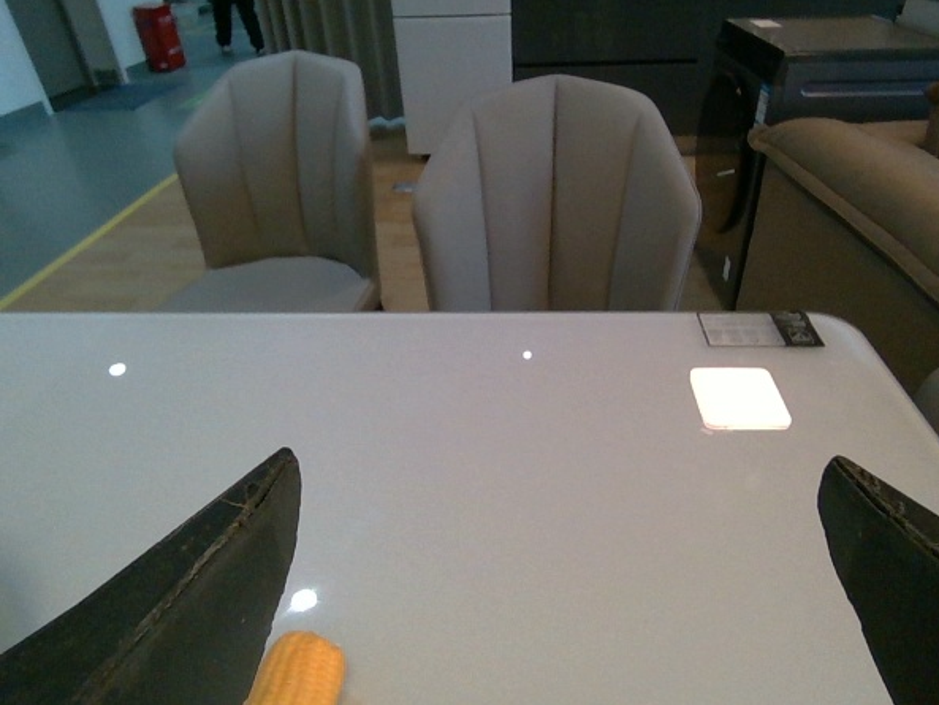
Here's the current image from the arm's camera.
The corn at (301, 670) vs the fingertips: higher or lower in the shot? lower
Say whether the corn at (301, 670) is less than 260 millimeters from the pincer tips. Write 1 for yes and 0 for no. 0
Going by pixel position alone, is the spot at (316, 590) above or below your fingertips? below
